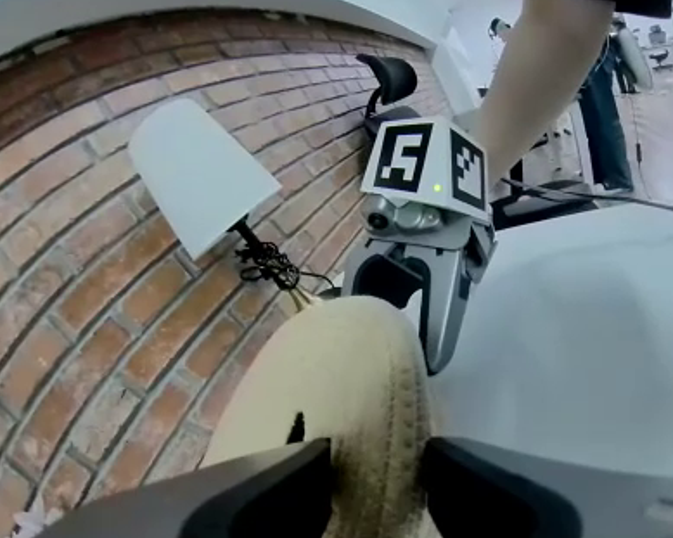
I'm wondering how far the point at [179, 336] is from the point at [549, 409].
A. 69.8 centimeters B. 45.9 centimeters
B. 45.9 centimeters

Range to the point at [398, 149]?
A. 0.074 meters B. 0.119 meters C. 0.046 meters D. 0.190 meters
D. 0.190 meters

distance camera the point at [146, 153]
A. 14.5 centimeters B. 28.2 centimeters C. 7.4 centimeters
B. 28.2 centimeters

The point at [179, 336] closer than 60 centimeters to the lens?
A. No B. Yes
B. Yes

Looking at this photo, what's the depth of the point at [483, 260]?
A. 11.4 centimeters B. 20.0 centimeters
B. 20.0 centimeters

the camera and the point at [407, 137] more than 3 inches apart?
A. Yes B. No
A. Yes

